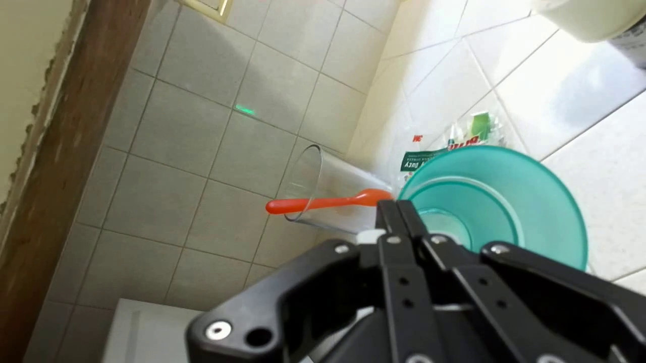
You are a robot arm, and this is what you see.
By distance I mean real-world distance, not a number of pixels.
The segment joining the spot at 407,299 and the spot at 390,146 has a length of 44.7 cm.
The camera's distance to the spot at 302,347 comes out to 10.3 cm.
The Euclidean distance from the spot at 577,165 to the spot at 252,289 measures 28.6 cm.
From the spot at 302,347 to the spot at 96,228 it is 50.3 cm.
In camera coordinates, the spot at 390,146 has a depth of 52.4 cm.
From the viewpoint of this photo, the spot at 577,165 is 28.6 cm away.
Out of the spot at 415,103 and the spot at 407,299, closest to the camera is the spot at 407,299.
